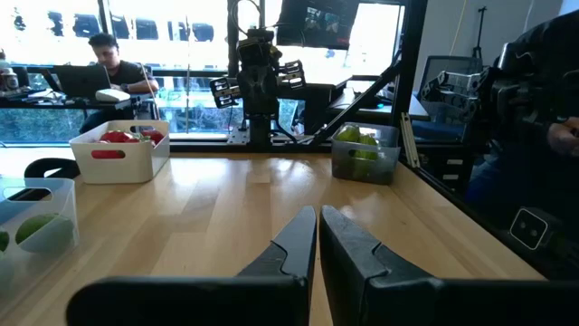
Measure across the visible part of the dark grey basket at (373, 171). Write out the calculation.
Real size ≈ 13.0 cm
Edge pixels: (332, 149), (398, 156)
Size in the image = sqrt((398 - 332)^2 + (156 - 149)^2) = 66 px
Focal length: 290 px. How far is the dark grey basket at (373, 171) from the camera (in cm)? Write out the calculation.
Distance = focal length * real size / size in the image = 290 * 13.0 / 66 = 57.1 cm
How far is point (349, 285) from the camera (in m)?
0.065
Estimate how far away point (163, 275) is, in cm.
33.4
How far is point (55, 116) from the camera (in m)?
3.044
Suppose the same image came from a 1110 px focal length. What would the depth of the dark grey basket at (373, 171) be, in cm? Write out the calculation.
Distance = focal length * real size / size in the image = 1110 * 13.0 / 66 = 218.6 cm
